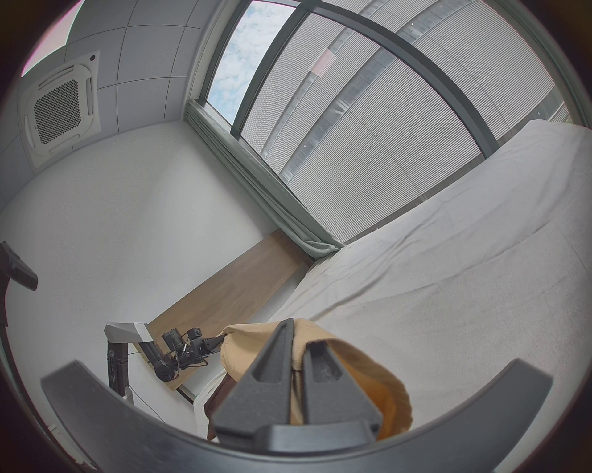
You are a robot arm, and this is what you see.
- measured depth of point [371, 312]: 435 mm
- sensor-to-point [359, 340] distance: 368 mm
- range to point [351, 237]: 1255 mm
